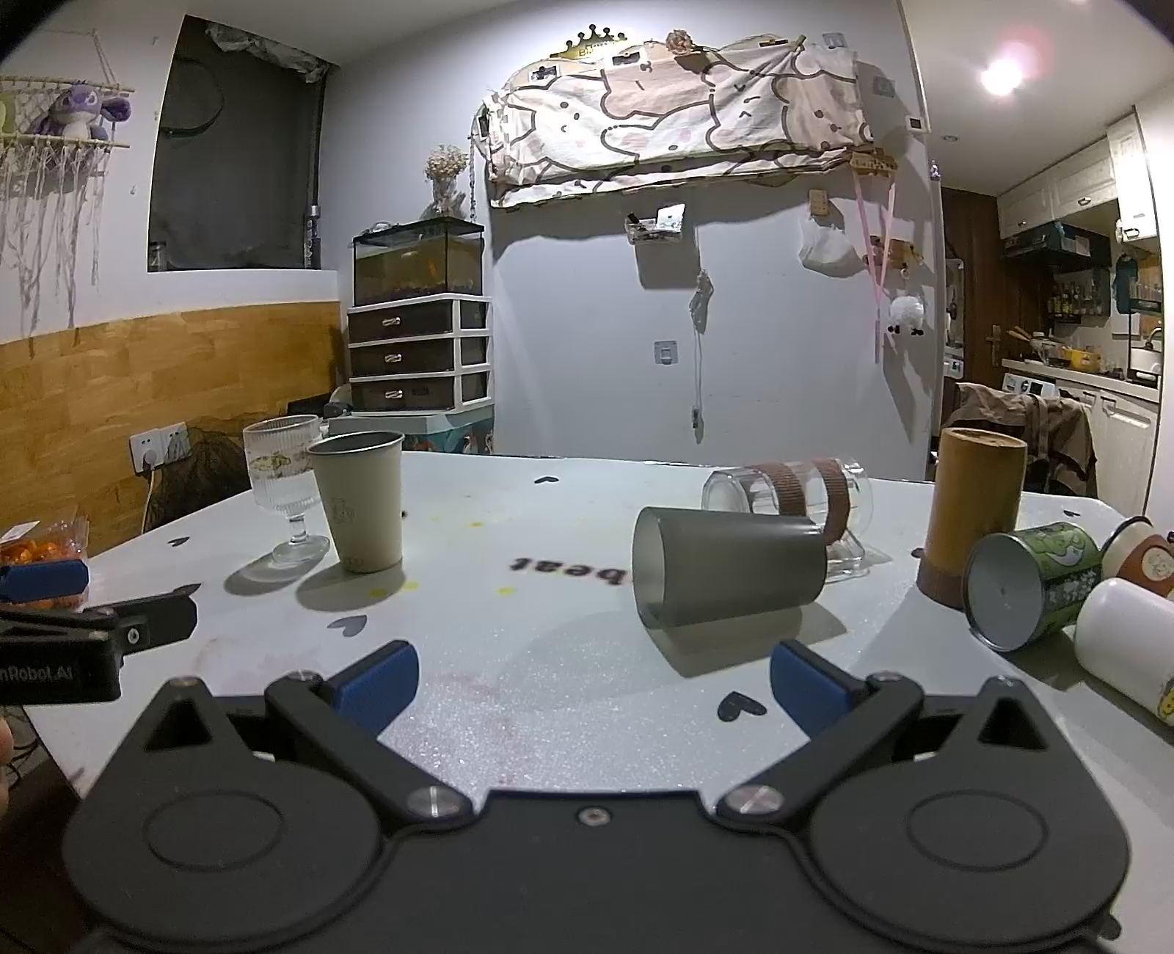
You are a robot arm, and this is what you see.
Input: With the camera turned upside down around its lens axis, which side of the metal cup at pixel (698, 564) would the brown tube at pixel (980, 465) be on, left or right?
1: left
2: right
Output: 1: left
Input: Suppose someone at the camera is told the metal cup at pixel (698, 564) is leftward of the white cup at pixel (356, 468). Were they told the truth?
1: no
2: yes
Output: 1: no
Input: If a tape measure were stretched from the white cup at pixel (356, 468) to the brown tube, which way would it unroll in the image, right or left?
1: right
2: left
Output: 1: right
